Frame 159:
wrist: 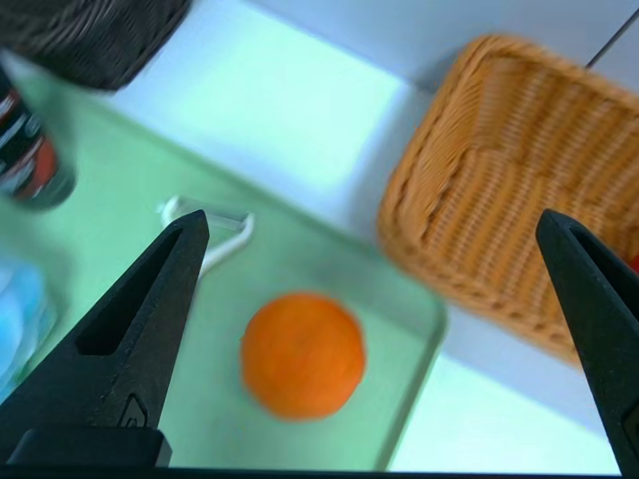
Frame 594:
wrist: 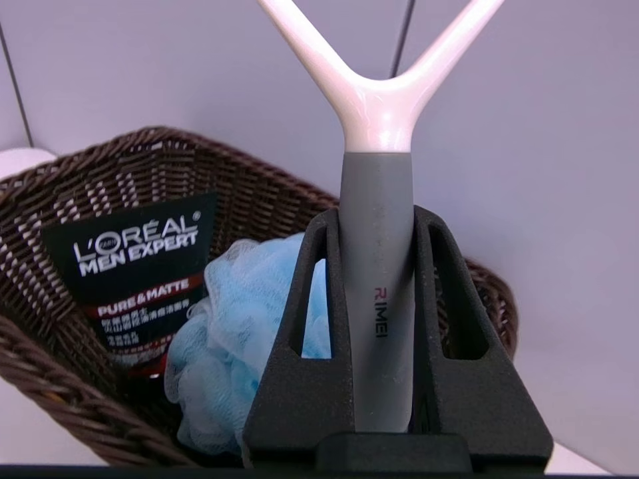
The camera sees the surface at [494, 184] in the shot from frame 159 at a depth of 34 cm.
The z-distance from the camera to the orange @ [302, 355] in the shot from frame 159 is 22 cm.
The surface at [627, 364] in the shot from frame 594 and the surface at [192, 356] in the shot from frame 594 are 25 cm apart.
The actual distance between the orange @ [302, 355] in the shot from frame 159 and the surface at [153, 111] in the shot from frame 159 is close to 25 cm.
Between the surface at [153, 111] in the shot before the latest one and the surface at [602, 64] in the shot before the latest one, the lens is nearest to the surface at [602, 64] in the shot before the latest one.
